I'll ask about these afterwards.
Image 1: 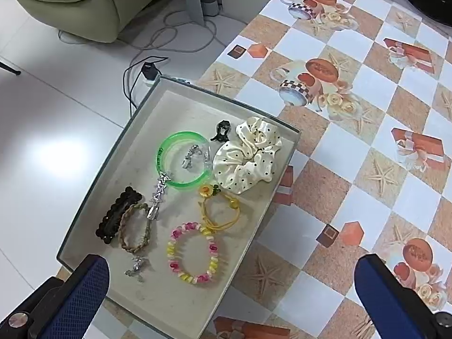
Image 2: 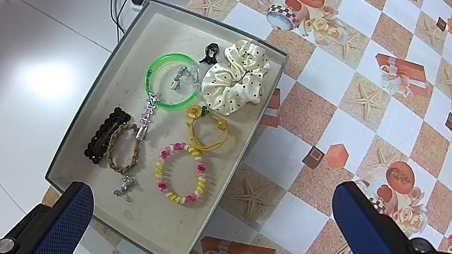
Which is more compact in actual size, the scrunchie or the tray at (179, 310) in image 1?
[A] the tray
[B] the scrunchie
B
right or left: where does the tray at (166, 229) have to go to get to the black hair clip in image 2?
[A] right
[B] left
B
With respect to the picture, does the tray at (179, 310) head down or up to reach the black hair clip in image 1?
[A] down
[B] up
B
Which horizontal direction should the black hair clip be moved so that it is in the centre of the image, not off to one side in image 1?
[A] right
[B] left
A
